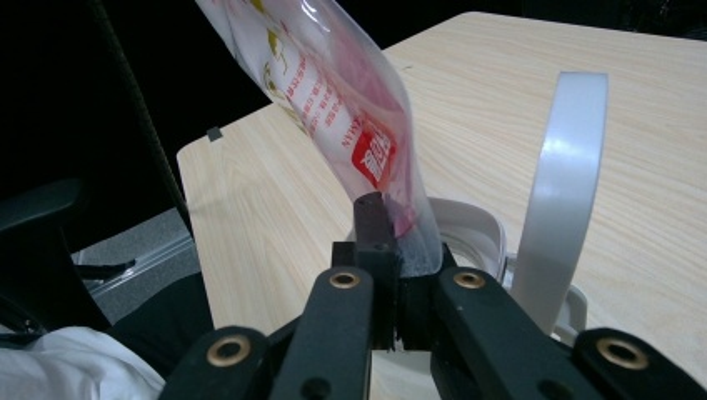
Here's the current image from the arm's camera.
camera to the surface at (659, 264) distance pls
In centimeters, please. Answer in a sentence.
The surface at (659, 264) has a depth from the camera of 23.5 centimeters.
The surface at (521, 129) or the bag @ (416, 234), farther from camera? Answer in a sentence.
Of the surface at (521, 129) and the bag @ (416, 234), the one with the larger depth is the surface at (521, 129).
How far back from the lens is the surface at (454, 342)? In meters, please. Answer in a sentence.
Along the camera's viewing axis, the surface at (454, 342) is 0.069 meters out.
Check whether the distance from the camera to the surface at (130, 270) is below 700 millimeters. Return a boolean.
false
